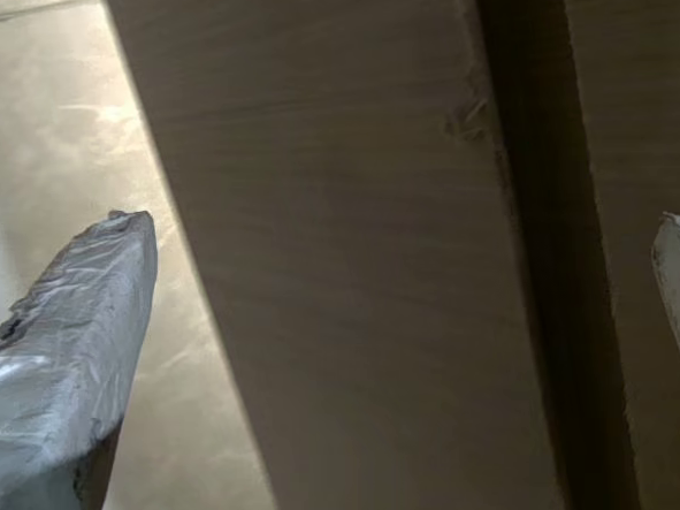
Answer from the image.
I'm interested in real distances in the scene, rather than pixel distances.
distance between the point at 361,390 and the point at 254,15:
160 mm.
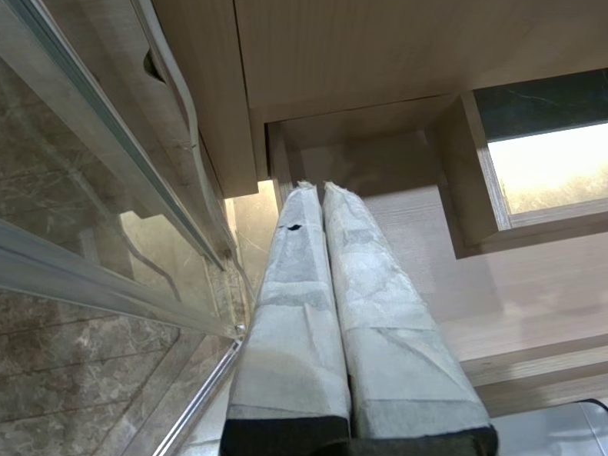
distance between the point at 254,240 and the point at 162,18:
674 mm.
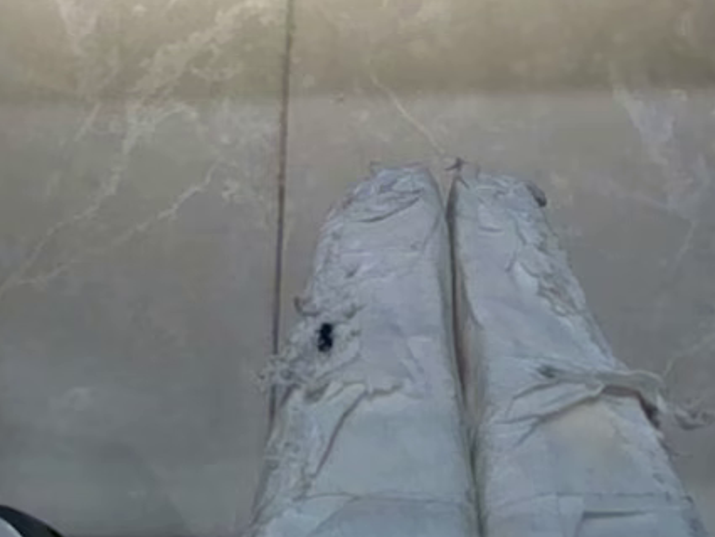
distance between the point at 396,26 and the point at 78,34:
254 mm.
